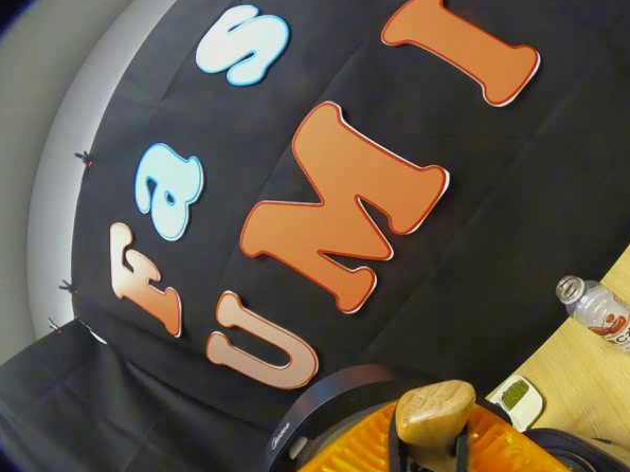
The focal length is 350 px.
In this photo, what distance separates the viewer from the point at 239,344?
0.866 m

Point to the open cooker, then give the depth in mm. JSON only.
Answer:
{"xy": [590, 457], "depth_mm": 144}

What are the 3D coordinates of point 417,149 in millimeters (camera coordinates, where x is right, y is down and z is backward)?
(180, -182, -577)

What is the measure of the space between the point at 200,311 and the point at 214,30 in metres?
0.800

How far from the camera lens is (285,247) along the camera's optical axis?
0.714m

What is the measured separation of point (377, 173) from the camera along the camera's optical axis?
0.612 m

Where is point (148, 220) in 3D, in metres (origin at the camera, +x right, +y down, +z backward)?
(-0.465, -0.051, -0.846)

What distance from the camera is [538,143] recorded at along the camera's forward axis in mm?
495

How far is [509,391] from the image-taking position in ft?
1.770

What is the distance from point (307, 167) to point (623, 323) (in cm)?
61.7

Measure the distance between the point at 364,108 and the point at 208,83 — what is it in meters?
0.390

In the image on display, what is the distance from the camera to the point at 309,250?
698 mm

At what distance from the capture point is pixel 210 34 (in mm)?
660

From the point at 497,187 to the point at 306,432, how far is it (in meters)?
0.548

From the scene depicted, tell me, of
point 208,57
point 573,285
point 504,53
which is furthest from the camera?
point 208,57

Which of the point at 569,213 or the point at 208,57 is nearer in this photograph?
the point at 569,213

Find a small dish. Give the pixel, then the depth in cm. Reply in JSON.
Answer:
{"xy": [519, 395], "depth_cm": 49.6}

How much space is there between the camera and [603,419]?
27.9 centimetres

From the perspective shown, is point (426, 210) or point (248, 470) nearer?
point (426, 210)
